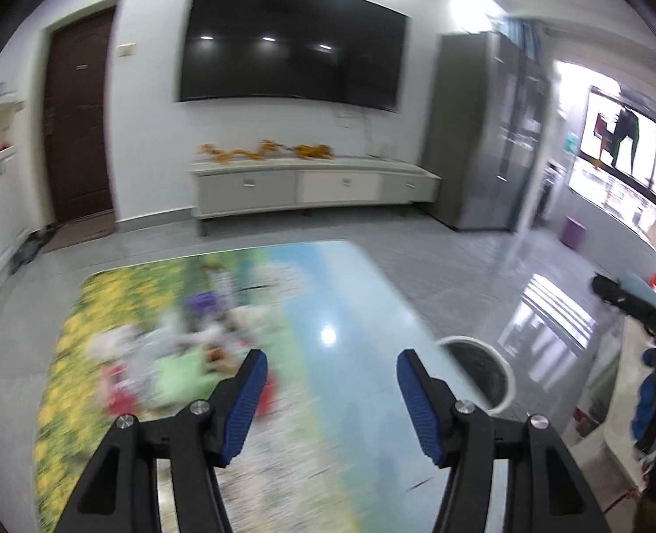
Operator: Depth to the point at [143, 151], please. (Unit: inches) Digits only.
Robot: 51.6
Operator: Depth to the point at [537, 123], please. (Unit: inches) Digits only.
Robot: 67.0
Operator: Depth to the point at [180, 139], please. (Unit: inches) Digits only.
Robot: 54.5
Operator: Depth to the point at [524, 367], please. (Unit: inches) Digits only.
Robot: 34.4
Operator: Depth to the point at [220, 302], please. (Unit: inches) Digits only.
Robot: 13.1
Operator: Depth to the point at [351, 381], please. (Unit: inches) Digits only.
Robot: 11.7
